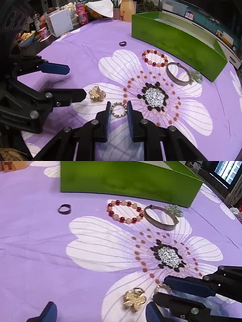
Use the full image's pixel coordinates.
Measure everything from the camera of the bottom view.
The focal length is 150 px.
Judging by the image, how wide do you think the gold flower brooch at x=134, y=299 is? 2.5 centimeters
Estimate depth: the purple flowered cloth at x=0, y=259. 15.6 centimeters
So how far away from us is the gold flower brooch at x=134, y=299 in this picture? 14.4 centimeters
